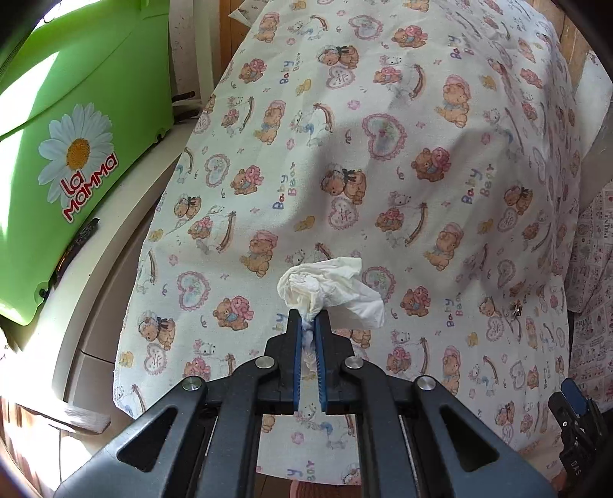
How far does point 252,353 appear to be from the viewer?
172mm

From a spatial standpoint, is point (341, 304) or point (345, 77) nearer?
point (341, 304)

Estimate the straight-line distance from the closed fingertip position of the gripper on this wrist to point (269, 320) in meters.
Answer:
0.068

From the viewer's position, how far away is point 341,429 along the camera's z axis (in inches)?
5.65

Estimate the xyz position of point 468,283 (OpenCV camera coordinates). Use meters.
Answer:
(0.172, 0.029, 0.203)

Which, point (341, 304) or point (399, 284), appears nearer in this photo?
point (341, 304)

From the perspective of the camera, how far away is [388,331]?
0.192 meters

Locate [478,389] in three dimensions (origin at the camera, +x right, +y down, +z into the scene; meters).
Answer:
(0.173, 0.133, 0.158)

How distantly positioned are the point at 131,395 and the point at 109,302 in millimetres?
127

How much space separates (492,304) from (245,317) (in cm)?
25.1

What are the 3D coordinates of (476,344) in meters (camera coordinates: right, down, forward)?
(0.179, 0.093, 0.184)

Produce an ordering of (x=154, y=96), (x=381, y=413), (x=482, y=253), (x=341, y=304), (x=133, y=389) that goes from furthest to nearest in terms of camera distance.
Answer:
(x=154, y=96) → (x=482, y=253) → (x=133, y=389) → (x=341, y=304) → (x=381, y=413)

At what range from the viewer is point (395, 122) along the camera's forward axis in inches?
5.63

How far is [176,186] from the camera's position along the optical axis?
0.756ft

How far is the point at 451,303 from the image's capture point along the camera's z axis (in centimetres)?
20.8

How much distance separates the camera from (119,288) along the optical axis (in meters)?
0.220

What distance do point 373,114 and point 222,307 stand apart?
19.5cm

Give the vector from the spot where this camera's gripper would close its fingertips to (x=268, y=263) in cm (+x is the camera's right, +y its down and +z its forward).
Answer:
(-3.2, -2.8, 7.6)

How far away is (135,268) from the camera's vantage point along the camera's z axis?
24.4 cm

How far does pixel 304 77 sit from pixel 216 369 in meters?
0.263

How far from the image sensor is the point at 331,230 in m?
0.200

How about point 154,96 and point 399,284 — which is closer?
point 399,284

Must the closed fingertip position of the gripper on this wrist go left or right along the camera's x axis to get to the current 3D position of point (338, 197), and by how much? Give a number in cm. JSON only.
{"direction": "right", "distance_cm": 2.7}

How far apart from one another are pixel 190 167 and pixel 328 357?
0.794 ft

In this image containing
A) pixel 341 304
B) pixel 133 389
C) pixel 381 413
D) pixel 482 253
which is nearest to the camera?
pixel 381 413

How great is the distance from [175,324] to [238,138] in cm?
18.6

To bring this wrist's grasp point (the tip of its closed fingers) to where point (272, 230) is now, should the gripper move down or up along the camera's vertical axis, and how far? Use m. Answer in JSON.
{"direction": "up", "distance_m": 0.055}
